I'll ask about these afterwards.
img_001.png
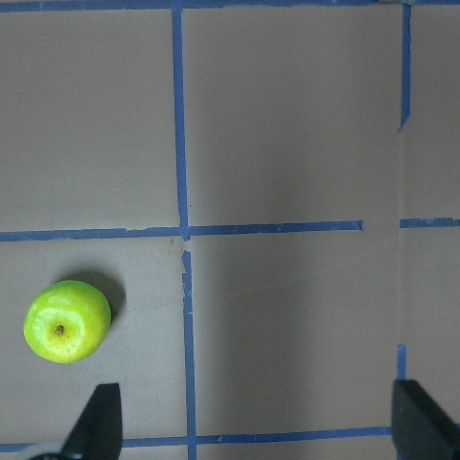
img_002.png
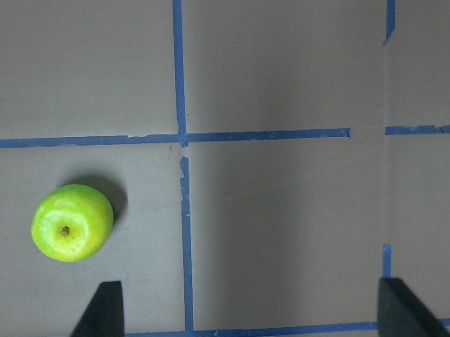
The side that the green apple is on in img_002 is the left.
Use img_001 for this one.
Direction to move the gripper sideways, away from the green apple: right.
